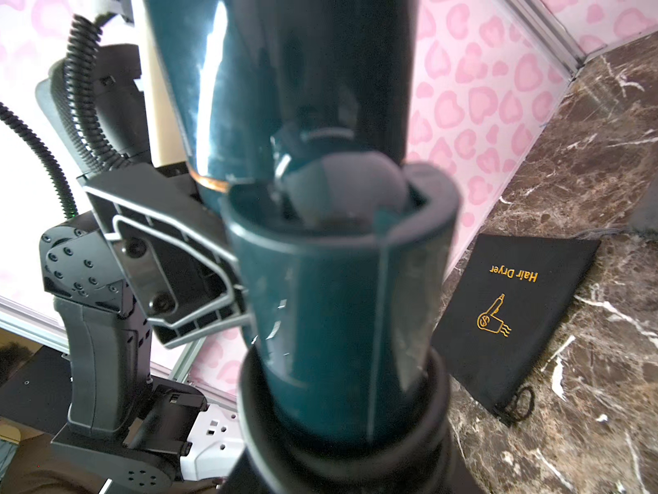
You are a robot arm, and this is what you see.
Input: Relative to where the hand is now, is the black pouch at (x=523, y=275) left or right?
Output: Should be right.
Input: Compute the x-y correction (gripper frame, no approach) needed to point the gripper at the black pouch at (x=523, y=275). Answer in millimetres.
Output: Go 276 mm right and 139 mm down.
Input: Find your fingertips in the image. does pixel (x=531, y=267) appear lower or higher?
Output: In the image, pixel (x=531, y=267) appears higher than the fingertips.
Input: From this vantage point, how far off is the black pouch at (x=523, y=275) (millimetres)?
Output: Roughly 429 mm.
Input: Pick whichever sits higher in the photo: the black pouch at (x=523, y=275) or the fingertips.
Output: The black pouch at (x=523, y=275) is higher in the photo.
